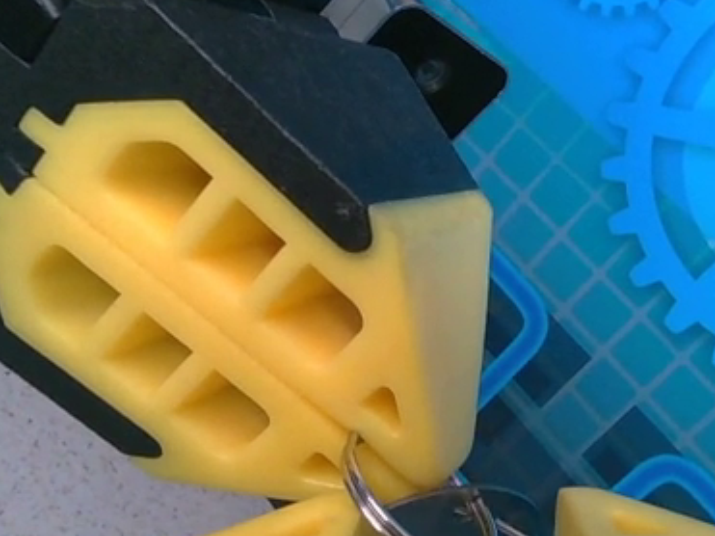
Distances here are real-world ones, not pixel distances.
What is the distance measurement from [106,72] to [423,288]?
0.041m

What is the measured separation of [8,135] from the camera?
8.8 cm

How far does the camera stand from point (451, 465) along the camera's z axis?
0.100 m

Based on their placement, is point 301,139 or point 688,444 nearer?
point 301,139

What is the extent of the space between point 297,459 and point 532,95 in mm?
454

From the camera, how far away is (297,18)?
0.124 metres

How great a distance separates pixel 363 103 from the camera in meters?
0.101

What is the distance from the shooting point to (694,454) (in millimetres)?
459

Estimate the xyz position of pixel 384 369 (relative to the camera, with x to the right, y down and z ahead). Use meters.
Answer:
(0.003, 0.012, 0.090)

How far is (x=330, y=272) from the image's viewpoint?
8.6cm

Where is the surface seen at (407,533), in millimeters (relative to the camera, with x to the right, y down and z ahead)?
(6, 31, 89)

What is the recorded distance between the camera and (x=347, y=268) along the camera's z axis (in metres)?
0.086

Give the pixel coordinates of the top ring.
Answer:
(421,517)

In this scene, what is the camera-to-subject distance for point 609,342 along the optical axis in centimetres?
48.7

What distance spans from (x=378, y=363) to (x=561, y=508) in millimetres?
27

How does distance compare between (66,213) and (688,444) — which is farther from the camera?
(688,444)

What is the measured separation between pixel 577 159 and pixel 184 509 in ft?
1.274

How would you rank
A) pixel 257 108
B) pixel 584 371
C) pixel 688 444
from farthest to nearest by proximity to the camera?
pixel 584 371, pixel 688 444, pixel 257 108
